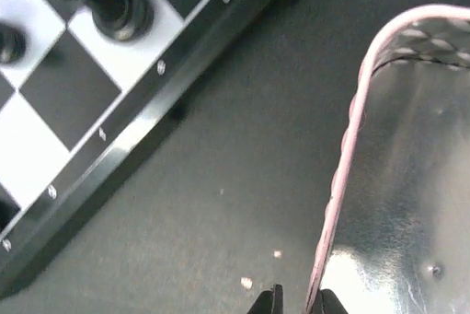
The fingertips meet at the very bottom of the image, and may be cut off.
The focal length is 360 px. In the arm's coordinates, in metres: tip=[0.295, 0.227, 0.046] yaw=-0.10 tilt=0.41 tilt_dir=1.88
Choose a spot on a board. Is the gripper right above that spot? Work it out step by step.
Board: pixel (85, 94)
Where the gripper would land: (313, 266)
Gap right in the picture ≈ -0.079 m
Gap up in the picture ≈ 0.062 m
Picture right, in the arm's axes = (cos(yaw), sin(yaw)) = (cos(-0.10), sin(-0.10)) = (0.995, -0.100)
Picture up, in the arm's axes = (-sin(yaw), cos(yaw)) = (0.100, 0.995)
Move = gap right × picture right + gap up × picture up = -0.079 × (0.995, -0.100) + 0.062 × (0.100, 0.995) = (-0.072, 0.070) m
New position = tip + move = (0.295, 0.227) + (-0.072, 0.070) = (0.223, 0.297) m
Distance to move = √((-0.072)² + 0.070²) = 0.100 m
Lined up (within 0.02 m)? 0.100 ≥ 0.02, so no
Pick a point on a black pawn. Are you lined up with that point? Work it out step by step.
Black pawn: pixel (9, 38)
Where the gripper would land: (313, 266)
Gap right in the picture ≈ -0.104 m
Gap up in the picture ≈ 0.082 m
Picture right, in the arm's axes = (cos(yaw), sin(yaw)) = (cos(-0.10), sin(-0.10)) = (0.995, -0.100)
Picture up, in the arm's axes = (-sin(yaw), cos(yaw)) = (0.100, 0.995)
Move = gap right × picture right + gap up × picture up = -0.104 × (0.995, -0.100) + 0.082 × (0.100, 0.995) = (-0.095, 0.092) m
New position = tip + move = (0.295, 0.227) + (-0.095, 0.092) = (0.200, 0.319) m
Distance to move = √((-0.095)² + 0.092²) = 0.132 m
Lined up (within 0.02 m)? 0.132 ≥ 0.02, so no
